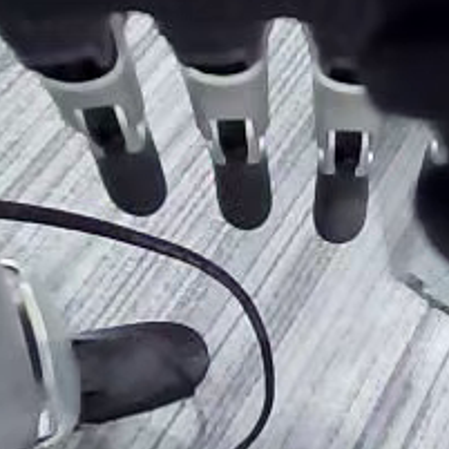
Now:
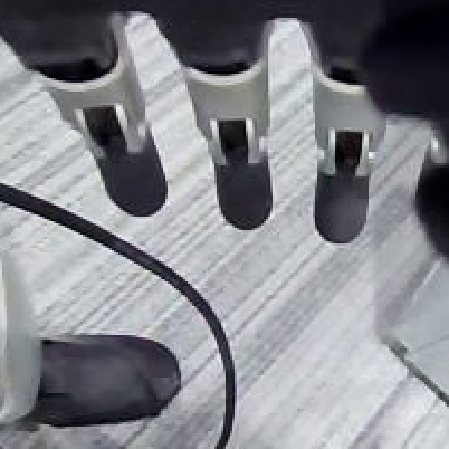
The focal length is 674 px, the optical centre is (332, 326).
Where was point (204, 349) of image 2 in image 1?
[225, 319]
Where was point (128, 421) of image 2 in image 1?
[165, 404]
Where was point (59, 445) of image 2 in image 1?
[104, 439]
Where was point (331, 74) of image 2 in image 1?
on the gripper
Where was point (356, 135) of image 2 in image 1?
on the gripper
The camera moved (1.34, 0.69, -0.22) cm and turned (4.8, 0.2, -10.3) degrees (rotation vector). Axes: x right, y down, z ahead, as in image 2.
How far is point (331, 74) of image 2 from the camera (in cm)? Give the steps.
In image 1: it moves with the camera, so can't triangulate
Depth: about 12.5 cm
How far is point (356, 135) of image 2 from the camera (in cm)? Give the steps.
In image 1: it moves with the camera, so can't triangulate
Depth: about 14.9 cm
